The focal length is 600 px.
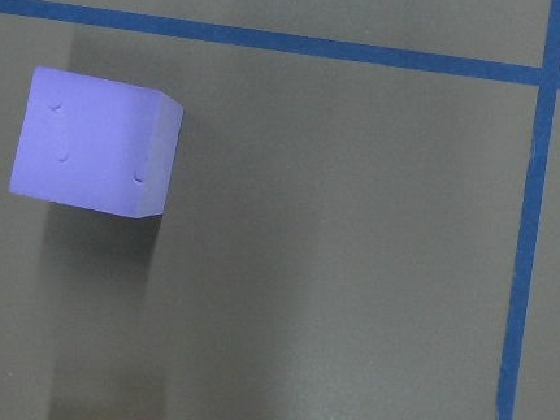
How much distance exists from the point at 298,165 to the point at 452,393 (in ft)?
0.494

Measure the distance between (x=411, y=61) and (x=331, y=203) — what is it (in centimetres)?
9.1

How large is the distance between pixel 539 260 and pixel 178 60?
0.750 feet

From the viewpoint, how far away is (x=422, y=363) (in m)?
0.337

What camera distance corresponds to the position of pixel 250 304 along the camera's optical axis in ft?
1.102

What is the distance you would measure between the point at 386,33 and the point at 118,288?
0.206 meters

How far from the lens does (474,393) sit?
33.8 cm

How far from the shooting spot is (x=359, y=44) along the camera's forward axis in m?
0.331

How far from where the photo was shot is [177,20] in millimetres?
330

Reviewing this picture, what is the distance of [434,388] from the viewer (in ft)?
1.108

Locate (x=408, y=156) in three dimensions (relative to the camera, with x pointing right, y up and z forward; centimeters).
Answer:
(7.1, 3.0, 33.3)

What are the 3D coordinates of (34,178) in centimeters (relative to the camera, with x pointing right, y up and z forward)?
(-11.3, 1.4, 27.3)

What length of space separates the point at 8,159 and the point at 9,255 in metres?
0.054

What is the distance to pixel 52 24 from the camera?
330 millimetres

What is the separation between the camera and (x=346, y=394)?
0.338 m

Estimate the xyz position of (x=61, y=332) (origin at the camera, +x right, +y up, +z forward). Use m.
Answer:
(-0.122, -0.068, 0.337)

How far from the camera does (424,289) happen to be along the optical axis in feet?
1.101

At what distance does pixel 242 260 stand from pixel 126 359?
0.276ft
